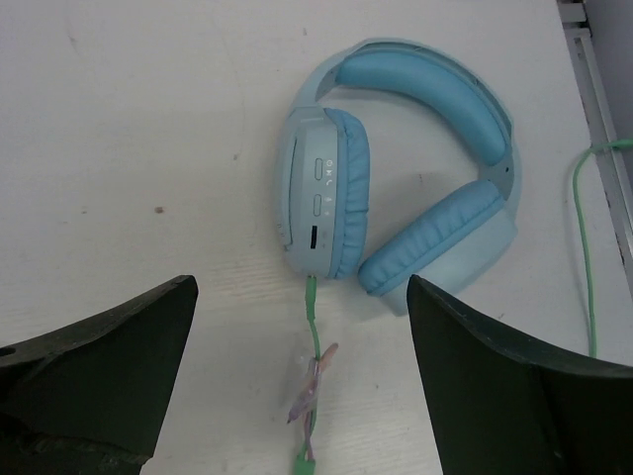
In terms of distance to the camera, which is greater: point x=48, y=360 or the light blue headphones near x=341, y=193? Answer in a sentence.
In terms of distance to the camera, between point x=48, y=360 and the light blue headphones near x=341, y=193 the larger belongs to the light blue headphones near x=341, y=193.
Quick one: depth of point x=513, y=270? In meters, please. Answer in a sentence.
The range from the camera to point x=513, y=270 is 0.328m.
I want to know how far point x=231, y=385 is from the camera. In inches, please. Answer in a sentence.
Measured from the camera, point x=231, y=385 is 11.3in away.
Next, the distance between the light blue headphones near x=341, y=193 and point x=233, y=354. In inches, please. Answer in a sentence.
The real-world distance between the light blue headphones near x=341, y=193 and point x=233, y=354 is approximately 5.9in.
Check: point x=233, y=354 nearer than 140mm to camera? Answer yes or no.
no
